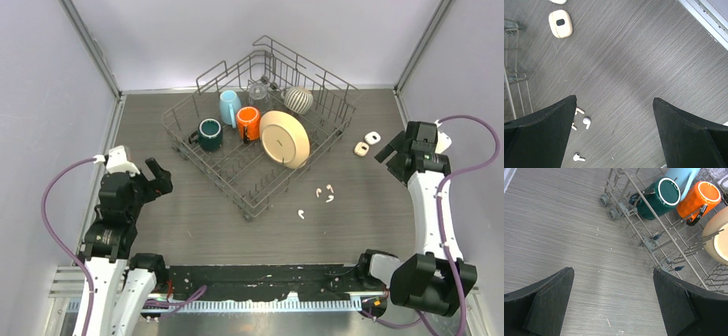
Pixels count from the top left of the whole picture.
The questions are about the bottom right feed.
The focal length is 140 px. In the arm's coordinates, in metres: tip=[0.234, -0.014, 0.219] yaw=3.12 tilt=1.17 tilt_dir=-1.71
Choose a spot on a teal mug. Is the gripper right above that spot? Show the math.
Teal mug: at (661, 197)
Where the gripper would land: (590, 282)
Offset right in the picture ≈ 0.138 m
Offset up in the picture ≈ 0.185 m
Picture right, in the arm's axes = (cos(yaw), sin(yaw)) = (cos(3.12), sin(3.12)) = (-1.000, 0.022)
Picture up, in the arm's axes = (-sin(yaw), cos(yaw)) = (-0.022, -1.000)
Move = offset right * picture right + offset up * picture up = 0.138 * (-1.000, 0.022) + 0.185 * (-0.022, -1.000) = (-0.142, -0.182) m
New position = tip + move = (0.234, -0.014) + (-0.142, -0.182) = (0.092, -0.196) m
Distance to move = sqrt((-0.142)^2 + (-0.182)^2) = 0.231 m
Lined up (within 0.02 m)? 0.231 >= 0.02, so no
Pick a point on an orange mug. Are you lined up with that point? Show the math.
Orange mug: at (698, 199)
Where the gripper would land: (590, 282)
Offset right in the picture ≈ 0.262 m
Offset up in the picture ≈ 0.215 m
Picture right, in the arm's axes = (cos(yaw), sin(yaw)) = (cos(3.12), sin(3.12)) = (-1.000, 0.022)
Picture up, in the arm's axes = (-sin(yaw), cos(yaw)) = (-0.022, -1.000)
Move = offset right * picture right + offset up * picture up = 0.262 * (-1.000, 0.022) + 0.215 * (-0.022, -1.000) = (-0.267, -0.209) m
New position = tip + move = (0.234, -0.014) + (-0.267, -0.209) = (-0.033, -0.223) m
Distance to move = sqrt((-0.267)^2 + (-0.209)^2) = 0.339 m
Lined up (within 0.02 m)? 0.339 >= 0.02, so no
